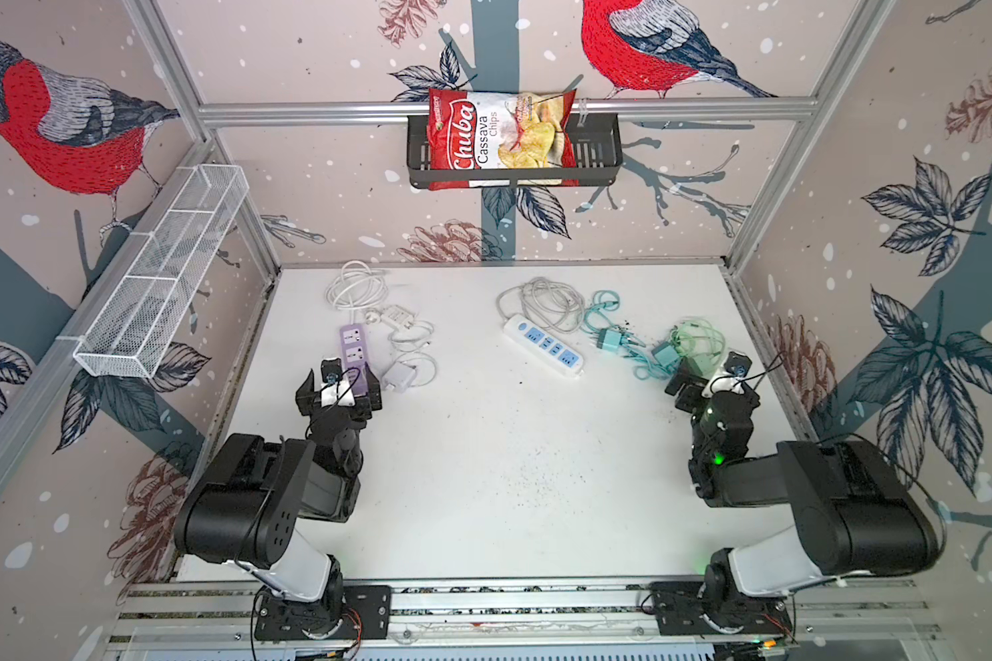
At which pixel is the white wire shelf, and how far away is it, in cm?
(135, 324), 72.4 cm
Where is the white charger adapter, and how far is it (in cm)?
(398, 314), 111.1 cm
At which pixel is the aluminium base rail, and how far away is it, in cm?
(169, 635), 73.5 cm
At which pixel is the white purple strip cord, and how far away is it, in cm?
(362, 288), 118.7 cm
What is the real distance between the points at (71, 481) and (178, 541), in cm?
36.4
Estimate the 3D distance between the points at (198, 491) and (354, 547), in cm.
41.1
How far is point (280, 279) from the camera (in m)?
1.24
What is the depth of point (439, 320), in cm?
112.4
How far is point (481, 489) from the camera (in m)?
0.87
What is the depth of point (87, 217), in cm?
71.1
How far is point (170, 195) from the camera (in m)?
0.86
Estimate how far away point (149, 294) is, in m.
0.77
